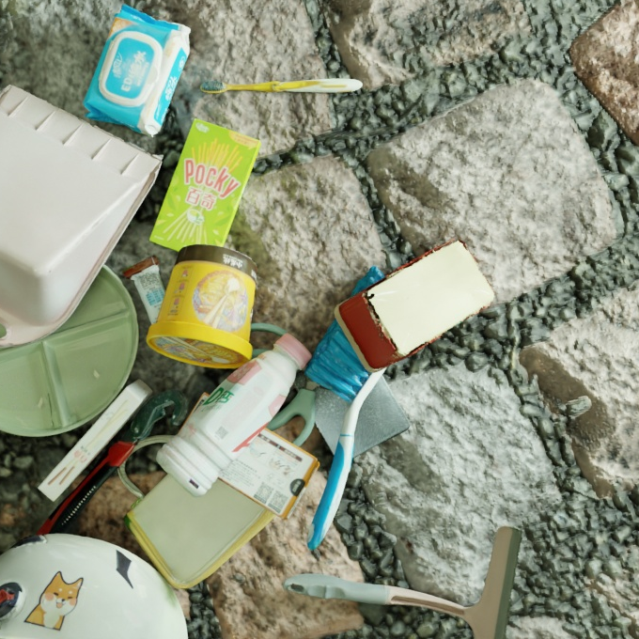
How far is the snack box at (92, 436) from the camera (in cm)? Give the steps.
Edge pixels: (144, 383), (45, 496)
Physical size ≈ 17.6 cm
Apparent size = √((144 - 45)² + (496 - 383)²) = 150 px
Focal length ≈ 860 px
Distance = focal length × physical size / apparent size = 860 × 17.6 / 150 = 100.9 cm
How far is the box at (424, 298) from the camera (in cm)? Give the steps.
Edge pixels: (350, 343), (478, 265)
Physical size ≈ 16.1 cm
Apparent size = √((478 - 350)² + (343 - 265)²) = 150 px
Distance = focal length × physical size / apparent size = 860 × 16.1 / 150 = 92.3 cm
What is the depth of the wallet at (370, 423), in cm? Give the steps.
Edge pixels: (314, 418), (408, 418)
Physical size ≈ 11.0 cm
Apparent size = 408 - 314 = 94 px
Distance = focal length × physical size / apparent size = 860 × 11.0 / 94 = 100.6 cm
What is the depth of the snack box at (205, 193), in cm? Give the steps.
Edge pixels: (224, 127), (177, 251)
Physical size ≈ 15.7 cm
Apparent size = √((224 - 177)² + (251 - 127)²) = 133 px
Distance = focal length × physical size / apparent size = 860 × 15.7 / 133 = 101.5 cm
